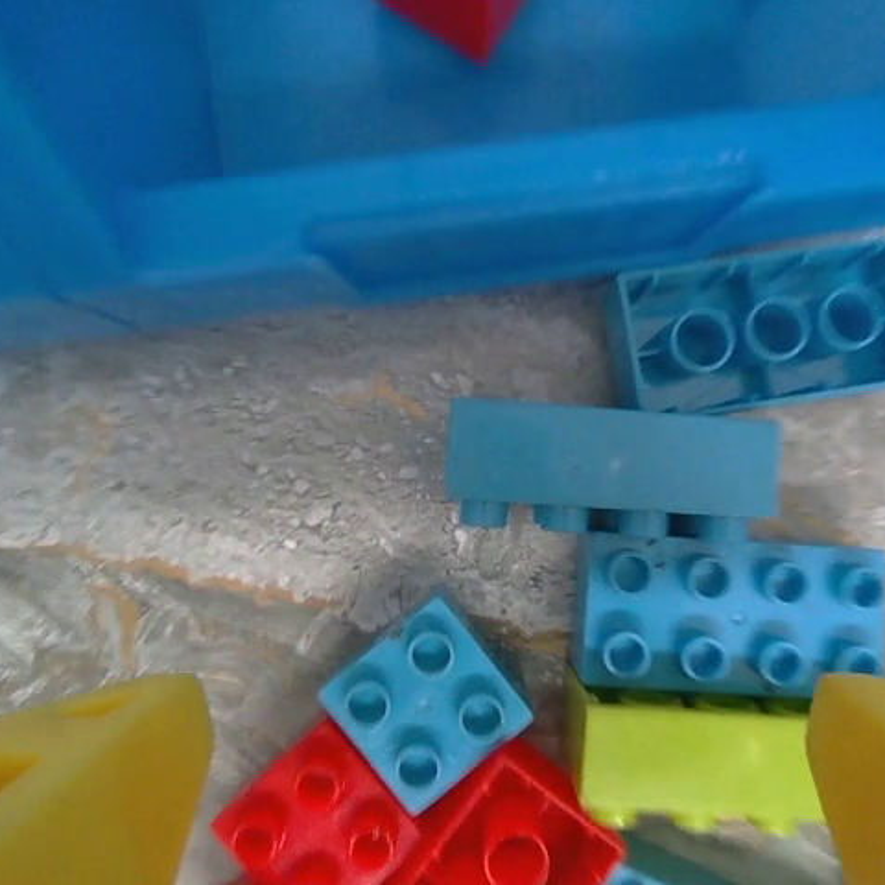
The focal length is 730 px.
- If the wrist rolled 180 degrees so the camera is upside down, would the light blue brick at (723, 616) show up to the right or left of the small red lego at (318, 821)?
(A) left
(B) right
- (A)
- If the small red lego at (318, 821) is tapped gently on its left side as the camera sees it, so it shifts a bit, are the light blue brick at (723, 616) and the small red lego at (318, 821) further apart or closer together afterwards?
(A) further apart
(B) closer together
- (B)
